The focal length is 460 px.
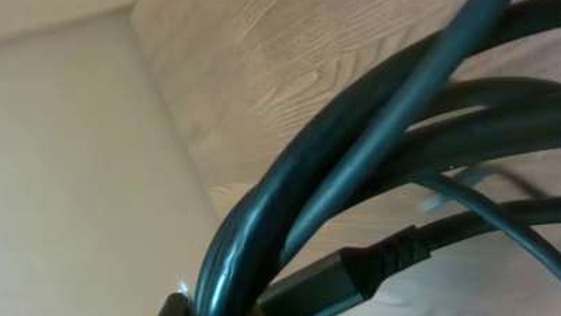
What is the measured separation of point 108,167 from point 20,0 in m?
0.331

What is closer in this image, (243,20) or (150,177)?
(243,20)

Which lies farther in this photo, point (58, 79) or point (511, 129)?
point (58, 79)

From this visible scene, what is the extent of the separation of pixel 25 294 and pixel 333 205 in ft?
2.705

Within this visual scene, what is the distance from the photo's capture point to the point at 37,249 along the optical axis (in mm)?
757

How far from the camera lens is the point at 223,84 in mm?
682

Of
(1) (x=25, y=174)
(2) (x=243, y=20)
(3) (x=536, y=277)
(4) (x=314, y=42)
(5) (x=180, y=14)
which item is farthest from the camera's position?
(1) (x=25, y=174)

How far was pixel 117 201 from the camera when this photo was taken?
2.752 ft

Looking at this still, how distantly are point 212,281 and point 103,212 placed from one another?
0.810 m

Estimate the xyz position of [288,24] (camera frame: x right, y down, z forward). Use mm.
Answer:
(7, -148, 509)

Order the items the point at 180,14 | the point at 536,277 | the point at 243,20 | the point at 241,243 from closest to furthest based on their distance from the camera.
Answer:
the point at 241,243
the point at 536,277
the point at 243,20
the point at 180,14

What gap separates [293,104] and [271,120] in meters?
0.060

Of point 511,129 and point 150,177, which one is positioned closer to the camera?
point 511,129

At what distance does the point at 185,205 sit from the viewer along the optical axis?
91.2cm

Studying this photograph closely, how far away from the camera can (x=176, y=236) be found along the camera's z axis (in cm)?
89.3

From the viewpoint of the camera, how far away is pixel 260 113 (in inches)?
24.81

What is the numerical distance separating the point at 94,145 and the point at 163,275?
285mm

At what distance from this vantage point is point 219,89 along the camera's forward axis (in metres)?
0.694

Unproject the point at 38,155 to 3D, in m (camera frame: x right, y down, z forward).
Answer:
(-0.434, -0.005, 0.772)

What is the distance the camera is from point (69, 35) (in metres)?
0.814

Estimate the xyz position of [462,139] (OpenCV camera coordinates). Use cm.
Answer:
(3.8, -0.4, 10.0)

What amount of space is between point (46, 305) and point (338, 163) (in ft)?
2.721

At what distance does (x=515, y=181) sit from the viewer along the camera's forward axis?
373 millimetres
